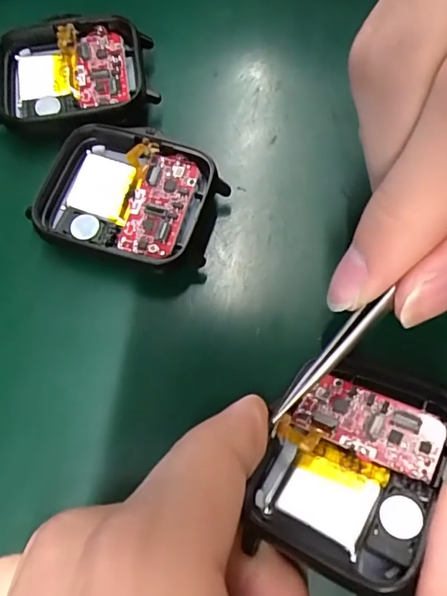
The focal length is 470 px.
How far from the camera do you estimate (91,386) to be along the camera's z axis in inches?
4.58

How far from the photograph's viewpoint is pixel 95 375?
0.384ft

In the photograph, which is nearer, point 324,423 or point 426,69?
point 426,69

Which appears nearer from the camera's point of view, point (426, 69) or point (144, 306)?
point (426, 69)

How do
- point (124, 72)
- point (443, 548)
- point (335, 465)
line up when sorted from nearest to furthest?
point (443, 548)
point (335, 465)
point (124, 72)

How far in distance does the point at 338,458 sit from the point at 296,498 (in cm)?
1.3

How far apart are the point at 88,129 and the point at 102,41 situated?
0.120ft

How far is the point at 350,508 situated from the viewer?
9.0 cm

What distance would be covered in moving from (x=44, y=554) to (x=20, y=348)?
0.199ft

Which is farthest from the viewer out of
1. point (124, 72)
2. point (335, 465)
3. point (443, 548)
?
point (124, 72)

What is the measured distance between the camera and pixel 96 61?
14.4 cm

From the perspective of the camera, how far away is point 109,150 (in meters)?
0.137

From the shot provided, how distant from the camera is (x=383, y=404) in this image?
103 millimetres

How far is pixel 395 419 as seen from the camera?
0.329ft

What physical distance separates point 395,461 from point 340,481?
0.039ft

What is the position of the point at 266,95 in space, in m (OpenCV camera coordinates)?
(0.014, -0.063, 0.147)

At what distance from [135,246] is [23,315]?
0.034 metres

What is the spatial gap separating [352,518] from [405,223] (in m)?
0.056

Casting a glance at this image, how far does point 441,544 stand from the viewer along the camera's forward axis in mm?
76

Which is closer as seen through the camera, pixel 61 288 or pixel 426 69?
pixel 426 69

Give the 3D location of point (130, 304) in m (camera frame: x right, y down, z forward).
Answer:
(-0.024, 0.002, 0.122)

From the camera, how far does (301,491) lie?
0.311 feet

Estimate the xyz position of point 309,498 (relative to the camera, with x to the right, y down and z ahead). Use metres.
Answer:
(0.017, 0.039, 0.093)
